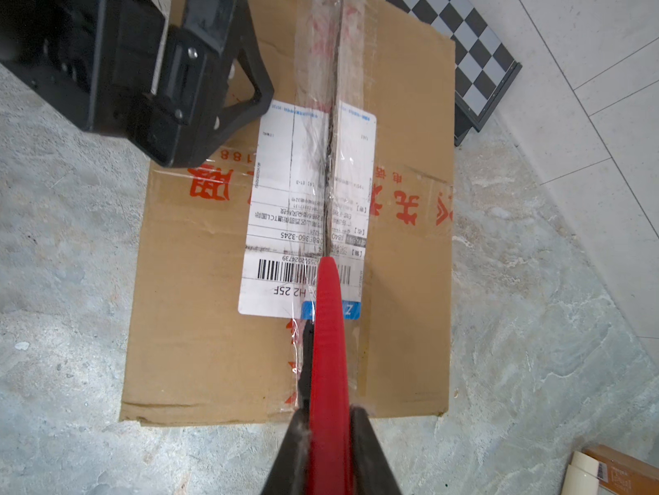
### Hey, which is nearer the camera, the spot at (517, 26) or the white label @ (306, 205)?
The white label @ (306, 205)

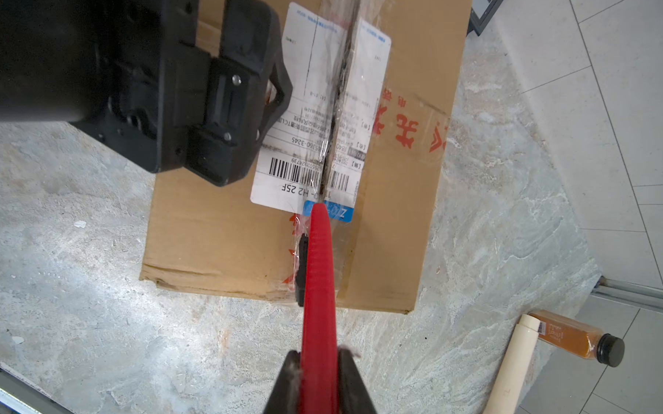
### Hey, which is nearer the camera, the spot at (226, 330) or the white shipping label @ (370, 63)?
The white shipping label @ (370, 63)

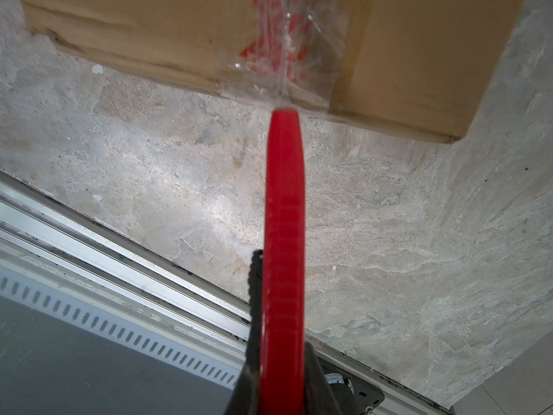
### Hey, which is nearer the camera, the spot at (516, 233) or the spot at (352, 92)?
The spot at (352, 92)

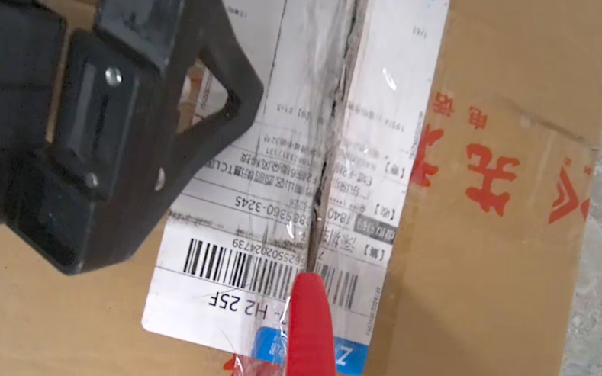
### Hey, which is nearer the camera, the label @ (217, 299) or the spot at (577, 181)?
The label @ (217, 299)

